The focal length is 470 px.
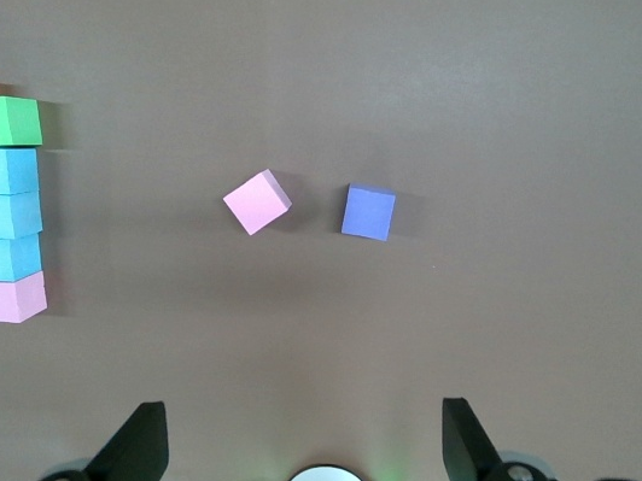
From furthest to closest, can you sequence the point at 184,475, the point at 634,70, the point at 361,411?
the point at 184,475 > the point at 361,411 > the point at 634,70

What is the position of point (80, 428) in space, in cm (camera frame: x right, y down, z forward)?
(-39.3, 30.8, 77.0)

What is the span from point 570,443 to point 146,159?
766 mm

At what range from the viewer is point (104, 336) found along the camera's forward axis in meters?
0.729

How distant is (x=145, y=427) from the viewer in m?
0.135

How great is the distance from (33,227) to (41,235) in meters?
0.025

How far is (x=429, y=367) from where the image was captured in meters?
0.699

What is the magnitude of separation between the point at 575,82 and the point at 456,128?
16.2cm

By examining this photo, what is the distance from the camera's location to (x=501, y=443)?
2.358ft

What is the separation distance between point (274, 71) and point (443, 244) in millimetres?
330

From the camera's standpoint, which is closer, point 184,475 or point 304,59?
point 304,59

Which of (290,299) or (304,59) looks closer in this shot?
(304,59)

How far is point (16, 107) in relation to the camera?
62.1 cm

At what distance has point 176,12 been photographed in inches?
24.16

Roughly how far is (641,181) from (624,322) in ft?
0.672

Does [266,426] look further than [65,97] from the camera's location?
Yes

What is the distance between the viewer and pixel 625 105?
0.595 meters

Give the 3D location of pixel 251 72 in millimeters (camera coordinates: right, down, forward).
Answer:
(-92, -224, 624)

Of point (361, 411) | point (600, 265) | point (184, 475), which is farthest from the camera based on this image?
point (184, 475)

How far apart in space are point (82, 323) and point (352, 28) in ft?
1.928

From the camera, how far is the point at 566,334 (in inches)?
26.41

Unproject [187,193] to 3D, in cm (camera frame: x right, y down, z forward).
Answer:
(-18.9, -6.7, 66.7)

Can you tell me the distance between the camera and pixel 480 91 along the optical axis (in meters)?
0.606
